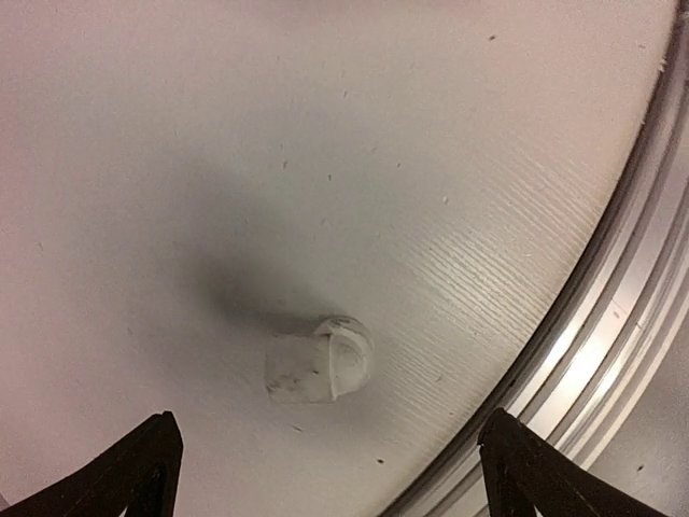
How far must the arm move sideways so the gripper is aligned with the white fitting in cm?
0.8 to the left

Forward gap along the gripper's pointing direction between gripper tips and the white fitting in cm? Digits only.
5.7

